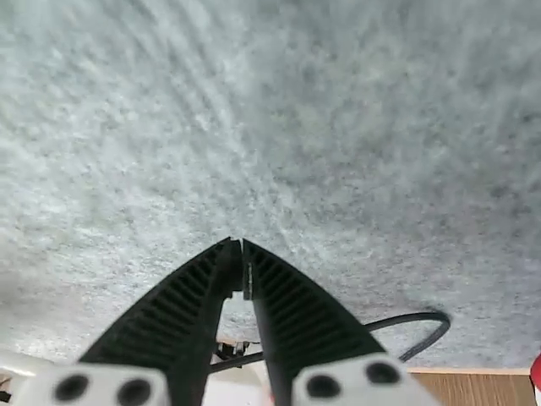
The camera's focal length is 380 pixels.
pixel (439, 254) camera range (mm): 147
pixel (347, 370) camera depth (mm): 77
true distance pixel (334, 235) to pixel (439, 254) (mm): 41
range pixel (374, 169) to pixel (56, 116) (mm): 94
nearer item, pixel (334, 235) vs pixel (117, 146): pixel (117, 146)
range to pixel (482, 252) (mm): 142
pixel (56, 116) z-depth (mm): 111
depth reading for pixel (374, 169) (mm): 115
